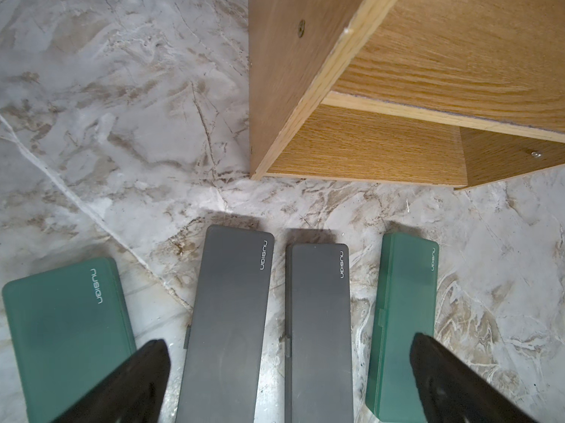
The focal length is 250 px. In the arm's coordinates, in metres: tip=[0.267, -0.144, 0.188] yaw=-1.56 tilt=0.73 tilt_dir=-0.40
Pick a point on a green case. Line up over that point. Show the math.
Green case: pixel (66, 309)
Going straight down, the gripper lands at: (235, 295)
Gap right in the picture ≈ -0.131 m
Gap up in the picture ≈ -0.005 m
Picture right, in the arm's axes = (cos(yaw), sin(yaw)) = (cos(-1.56), sin(-1.56)) = (0.011, -1.000)
Picture up, in the arm's axes = (-sin(yaw), cos(yaw)) = (1.000, 0.011)
Move = gap right × picture right + gap up × picture up = -0.131 × (0.011, -1.000) + (-0.005) × (1.000, 0.011) = (-0.006, 0.131) m
New position = tip + move = (0.267, -0.144) + (-0.006, 0.131) = (0.261, -0.013) m
Distance to move = √((-0.006)² + 0.131²) = 0.131 m
Already lined up (within 0.02 m)? 0.131 ≥ 0.02, so no
